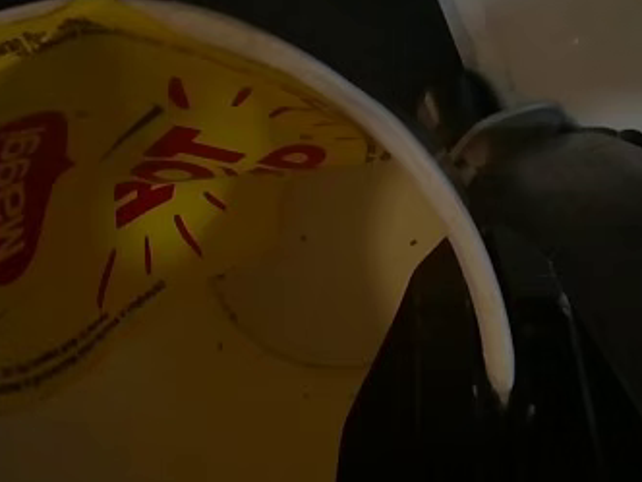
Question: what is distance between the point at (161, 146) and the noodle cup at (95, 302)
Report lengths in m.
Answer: 0.027 m

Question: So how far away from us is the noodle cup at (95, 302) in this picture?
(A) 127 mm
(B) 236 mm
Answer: (A) 127 mm

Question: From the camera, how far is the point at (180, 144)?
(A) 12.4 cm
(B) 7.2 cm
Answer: (A) 12.4 cm

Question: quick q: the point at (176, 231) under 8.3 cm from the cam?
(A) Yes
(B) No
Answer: (B) No

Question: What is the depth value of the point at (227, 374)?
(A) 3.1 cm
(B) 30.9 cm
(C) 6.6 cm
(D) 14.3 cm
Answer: (D) 14.3 cm

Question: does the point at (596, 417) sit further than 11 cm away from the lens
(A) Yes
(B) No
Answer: (B) No

